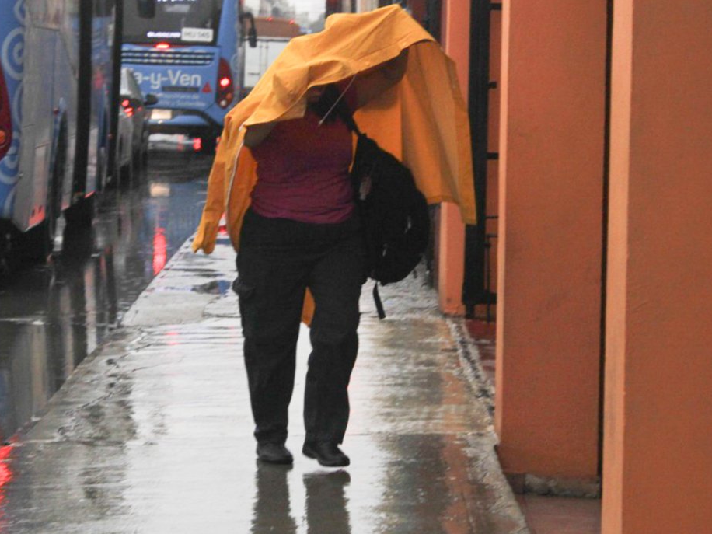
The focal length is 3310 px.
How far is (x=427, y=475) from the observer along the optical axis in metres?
12.9

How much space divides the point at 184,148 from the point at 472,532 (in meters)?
56.0

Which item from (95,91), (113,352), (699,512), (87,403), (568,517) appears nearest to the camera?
(699,512)

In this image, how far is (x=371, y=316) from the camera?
70.9 feet

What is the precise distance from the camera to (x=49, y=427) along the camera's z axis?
1463 cm

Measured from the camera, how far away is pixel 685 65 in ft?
28.2

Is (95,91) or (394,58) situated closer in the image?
(394,58)

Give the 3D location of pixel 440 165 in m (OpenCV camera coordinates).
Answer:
(0.34, -0.41, 13.42)

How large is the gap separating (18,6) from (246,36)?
169 feet

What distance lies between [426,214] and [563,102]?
27.5 inches

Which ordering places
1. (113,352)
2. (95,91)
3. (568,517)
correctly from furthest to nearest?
(95,91)
(113,352)
(568,517)

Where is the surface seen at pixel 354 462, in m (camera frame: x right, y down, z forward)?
(-0.01, 0.79, 13.37)

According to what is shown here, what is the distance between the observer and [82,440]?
14.2 metres

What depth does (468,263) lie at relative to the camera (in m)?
20.7

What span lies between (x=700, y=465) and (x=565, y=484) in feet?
15.4

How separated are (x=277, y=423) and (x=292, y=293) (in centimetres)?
53

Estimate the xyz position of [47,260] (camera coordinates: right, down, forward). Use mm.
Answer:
(-2715, -61, 29099)

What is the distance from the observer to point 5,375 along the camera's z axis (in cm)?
1852

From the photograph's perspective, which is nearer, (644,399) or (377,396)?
(644,399)

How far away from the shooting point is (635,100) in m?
8.67

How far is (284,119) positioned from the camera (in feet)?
40.3

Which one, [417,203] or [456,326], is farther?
[456,326]

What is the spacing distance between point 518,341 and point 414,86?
111 centimetres
